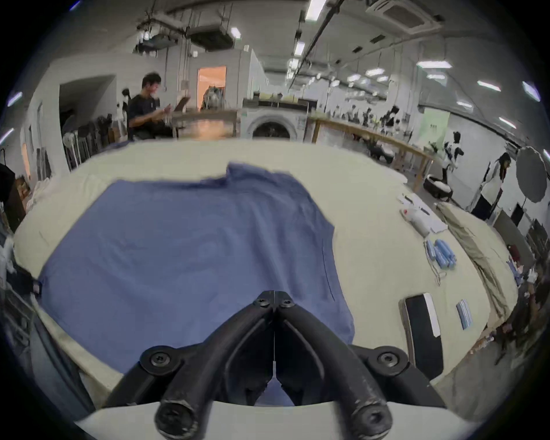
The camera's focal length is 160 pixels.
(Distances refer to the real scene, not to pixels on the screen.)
| the point at column 216, row 183 ↔ the point at column 359, row 141 distance | 661.7 cm |
| the point at column 359, row 141 camera distance | 530.2 cm |
| distance camera to the point at column 216, row 183 | 40.1 cm |
| viewer distance to the point at column 393, row 189 | 55.7 cm |
| depth of the point at column 375, row 258 | 27.3 cm |
| the point at column 137, row 269 z distance from camera | 20.3 cm |
